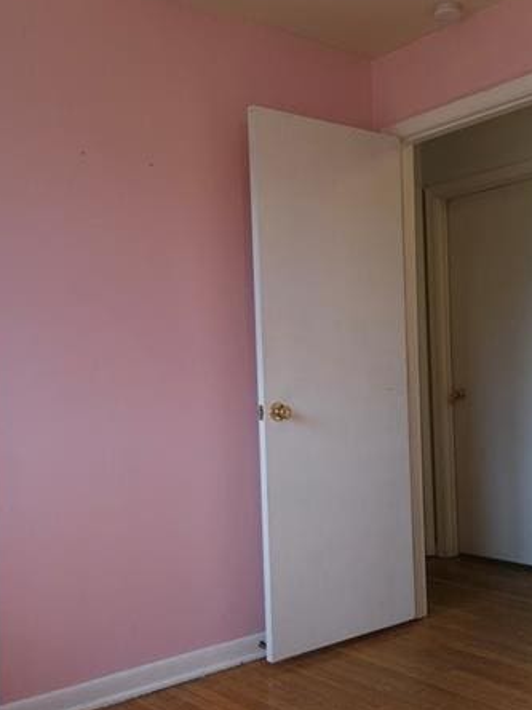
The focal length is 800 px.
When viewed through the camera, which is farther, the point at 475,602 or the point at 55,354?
the point at 475,602

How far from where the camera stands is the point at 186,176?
3.02 meters

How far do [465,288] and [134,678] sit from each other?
2.84 m

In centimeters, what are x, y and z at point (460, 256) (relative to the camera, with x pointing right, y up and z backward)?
(113, 57, -459)

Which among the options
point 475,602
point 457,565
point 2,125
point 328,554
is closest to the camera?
point 2,125

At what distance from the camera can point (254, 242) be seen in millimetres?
2985

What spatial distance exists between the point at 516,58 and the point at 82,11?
1568mm

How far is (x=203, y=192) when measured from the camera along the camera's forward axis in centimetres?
306

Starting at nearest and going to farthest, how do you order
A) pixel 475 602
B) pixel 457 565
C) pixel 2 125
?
pixel 2 125 < pixel 475 602 < pixel 457 565

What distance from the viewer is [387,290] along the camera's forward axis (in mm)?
3374

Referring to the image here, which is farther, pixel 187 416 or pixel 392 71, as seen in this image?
pixel 392 71

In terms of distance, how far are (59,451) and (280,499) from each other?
82 centimetres

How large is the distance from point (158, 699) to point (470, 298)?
2.81m

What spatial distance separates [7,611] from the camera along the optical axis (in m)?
2.55

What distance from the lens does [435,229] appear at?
15.2 ft

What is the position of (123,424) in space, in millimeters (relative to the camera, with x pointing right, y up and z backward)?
(-491, -243, -2810)

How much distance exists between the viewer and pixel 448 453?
15.1ft

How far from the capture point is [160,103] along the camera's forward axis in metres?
2.96

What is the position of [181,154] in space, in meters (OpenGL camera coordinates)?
(-0.31, 0.74, -3.01)

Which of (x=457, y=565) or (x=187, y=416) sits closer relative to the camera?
(x=187, y=416)

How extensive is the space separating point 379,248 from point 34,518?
1731 mm

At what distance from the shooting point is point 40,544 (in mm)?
2618

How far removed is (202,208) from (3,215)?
2.45ft
